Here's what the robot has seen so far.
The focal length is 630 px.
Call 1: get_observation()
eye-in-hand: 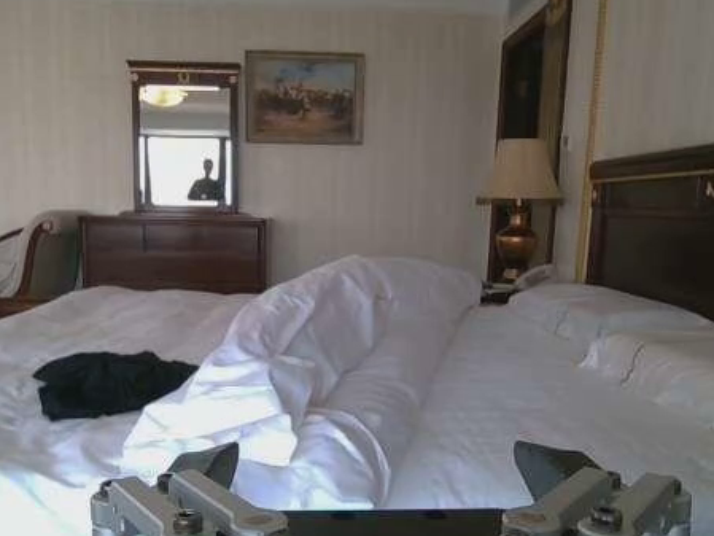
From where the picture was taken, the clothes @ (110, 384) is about 1.1 m away.
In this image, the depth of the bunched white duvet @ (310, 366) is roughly 0.9 m.
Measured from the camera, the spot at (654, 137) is 2.4 m away.
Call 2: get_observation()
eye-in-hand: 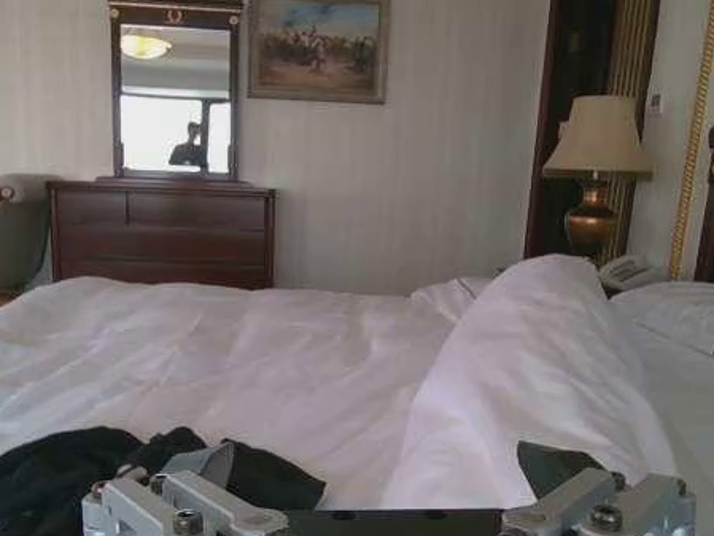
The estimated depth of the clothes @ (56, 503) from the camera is 0.6 m.
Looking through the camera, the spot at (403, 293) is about 3.9 m away.
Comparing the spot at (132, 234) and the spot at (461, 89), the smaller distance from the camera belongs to the spot at (132, 234).
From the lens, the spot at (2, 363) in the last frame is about 1.0 m away.
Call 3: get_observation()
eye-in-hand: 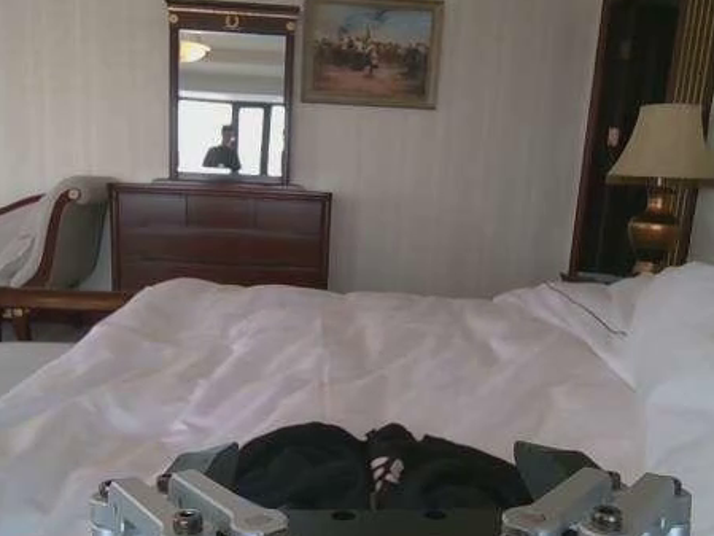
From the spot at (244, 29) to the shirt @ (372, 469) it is 3.4 m.
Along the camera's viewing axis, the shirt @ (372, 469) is 0.6 m out.
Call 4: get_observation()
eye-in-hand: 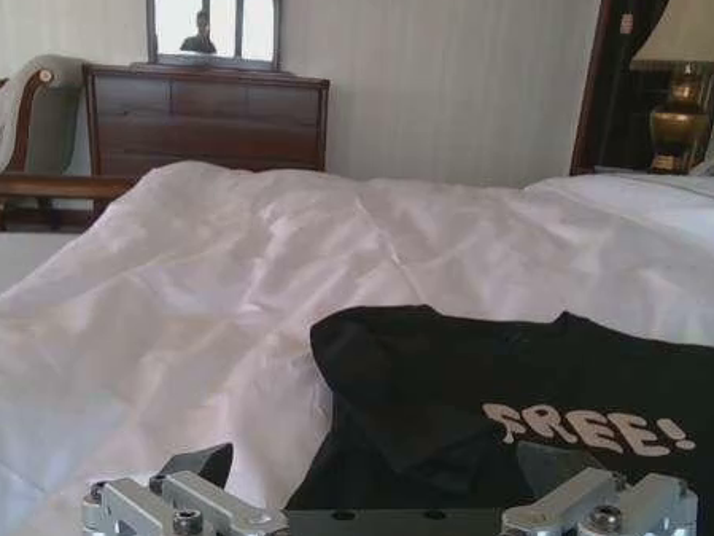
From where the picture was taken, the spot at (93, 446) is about 0.4 m away.
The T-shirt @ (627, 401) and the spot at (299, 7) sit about 3.3 m from each other.
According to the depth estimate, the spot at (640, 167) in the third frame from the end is 2.5 m from the camera.
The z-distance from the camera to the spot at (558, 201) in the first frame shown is 3.1 m.
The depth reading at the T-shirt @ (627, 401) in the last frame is 0.6 m.
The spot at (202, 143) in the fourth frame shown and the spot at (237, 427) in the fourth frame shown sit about 2.8 m from each other.
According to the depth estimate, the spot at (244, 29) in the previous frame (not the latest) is 3.6 m from the camera.
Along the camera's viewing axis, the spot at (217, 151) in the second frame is 3.7 m out.
